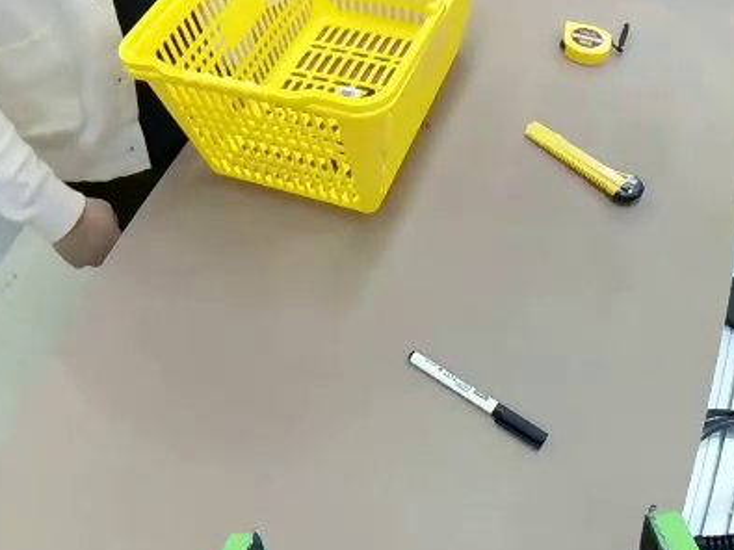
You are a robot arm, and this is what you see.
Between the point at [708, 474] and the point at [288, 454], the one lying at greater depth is the point at [708, 474].
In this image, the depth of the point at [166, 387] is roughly 58.7 centimetres.
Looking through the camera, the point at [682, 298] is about 58.9 centimetres away.
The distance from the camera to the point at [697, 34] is 78.8 centimetres.
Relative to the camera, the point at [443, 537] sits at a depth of 50.0 centimetres.
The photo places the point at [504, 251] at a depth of 63.0 centimetres.
